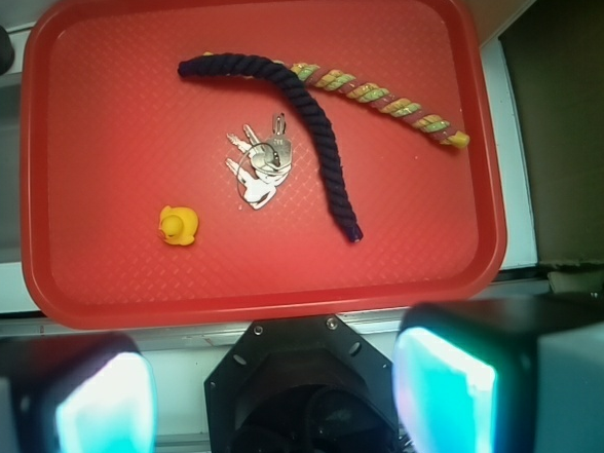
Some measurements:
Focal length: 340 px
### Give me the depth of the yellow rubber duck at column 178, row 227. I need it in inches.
10.2

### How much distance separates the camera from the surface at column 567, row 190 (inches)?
10.9

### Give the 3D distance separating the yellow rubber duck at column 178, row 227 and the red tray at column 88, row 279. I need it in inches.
3.5

